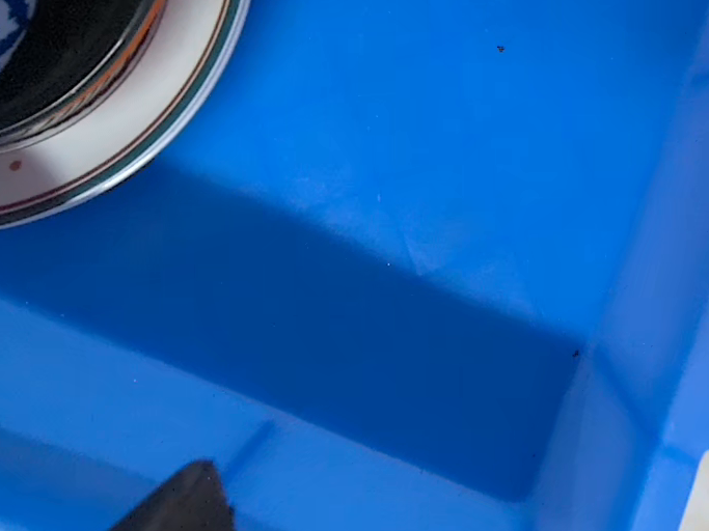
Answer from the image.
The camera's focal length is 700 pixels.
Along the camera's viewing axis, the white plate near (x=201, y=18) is 24 centimeters out.
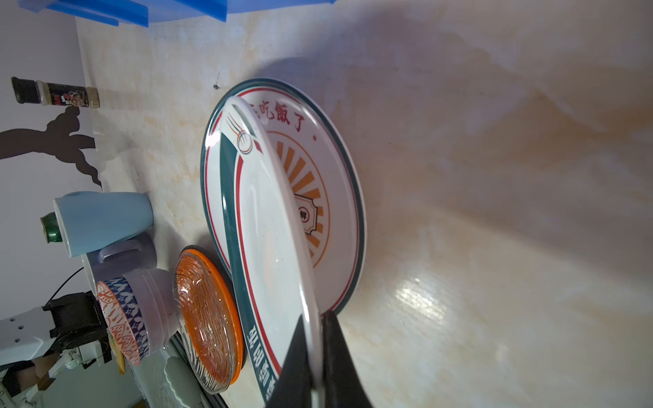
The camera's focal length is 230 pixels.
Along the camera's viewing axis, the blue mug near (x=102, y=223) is 34 centimeters out.
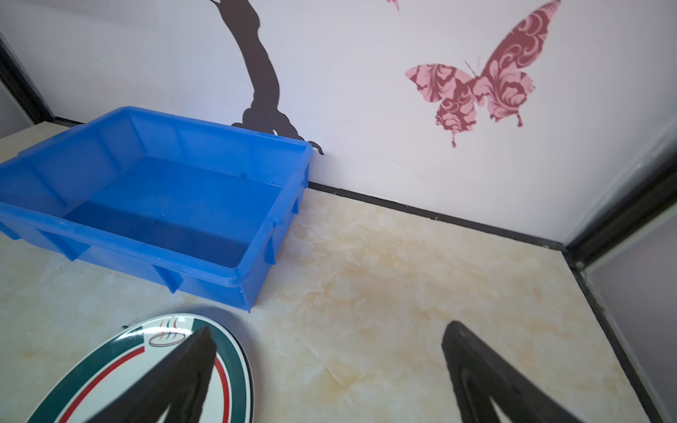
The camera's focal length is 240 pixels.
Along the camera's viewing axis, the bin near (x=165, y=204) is 40 centimeters out.
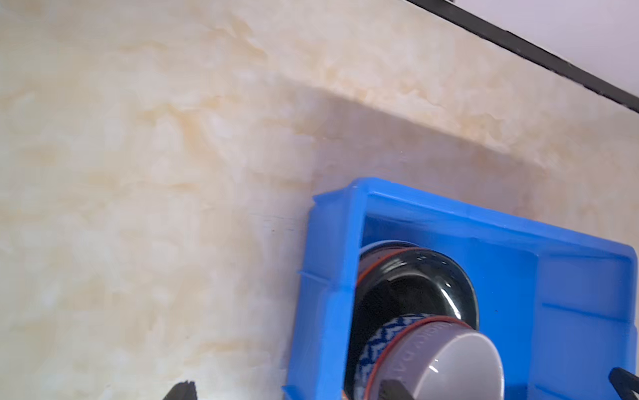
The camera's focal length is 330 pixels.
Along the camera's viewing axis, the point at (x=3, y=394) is 21 centimeters out.
